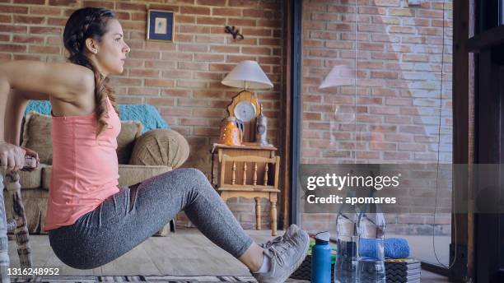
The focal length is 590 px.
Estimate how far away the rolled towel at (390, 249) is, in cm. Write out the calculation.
Edge pixels: (359, 248), (409, 247)
Physical size ≈ 17.9 cm
Size in the image = √((409 − 359)² + (248 − 247)²) = 50 px
Distance from the camera = focal length × physical size / size in the image = 590 × 17.9 / 50 = 211.2 cm
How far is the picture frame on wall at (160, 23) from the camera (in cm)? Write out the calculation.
Edge pixels: (160, 10), (160, 40)
Physical size ≈ 24.7 cm
Size in the image = 40 − 10 = 30 px
Distance from the camera = focal length × physical size / size in the image = 590 × 24.7 / 30 = 485.8 cm
